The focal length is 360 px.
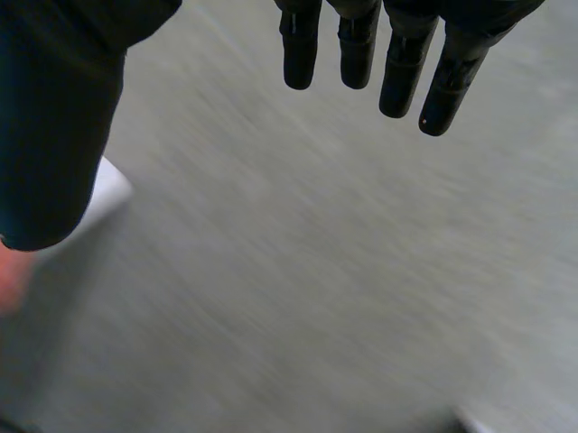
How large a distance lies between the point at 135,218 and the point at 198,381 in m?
0.420

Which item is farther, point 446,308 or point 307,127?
point 446,308

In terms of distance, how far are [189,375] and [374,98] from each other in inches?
28.90

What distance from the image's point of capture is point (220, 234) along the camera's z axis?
729 mm

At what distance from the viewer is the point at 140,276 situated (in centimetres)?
74.4

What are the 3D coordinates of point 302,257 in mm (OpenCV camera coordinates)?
(34, 94, 760)

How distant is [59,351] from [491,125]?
103.8cm

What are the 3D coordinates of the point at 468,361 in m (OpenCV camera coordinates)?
(0.457, 0.371, 0.884)

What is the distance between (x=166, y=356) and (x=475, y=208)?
2.493ft

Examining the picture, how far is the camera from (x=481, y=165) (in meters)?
0.727

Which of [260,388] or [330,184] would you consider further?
[260,388]

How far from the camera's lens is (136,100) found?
2.092 ft

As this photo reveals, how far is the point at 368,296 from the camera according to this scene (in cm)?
80.3

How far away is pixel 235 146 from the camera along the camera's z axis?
2.221 feet

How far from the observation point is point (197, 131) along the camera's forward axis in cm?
66.3

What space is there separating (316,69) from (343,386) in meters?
0.736

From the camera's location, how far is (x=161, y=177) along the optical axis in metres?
0.683

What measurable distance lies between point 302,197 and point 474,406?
0.749 meters

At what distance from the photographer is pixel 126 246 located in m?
0.721

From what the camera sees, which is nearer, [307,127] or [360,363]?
[307,127]

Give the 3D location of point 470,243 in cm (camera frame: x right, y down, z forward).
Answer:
(40.9, 6.5, 78.2)
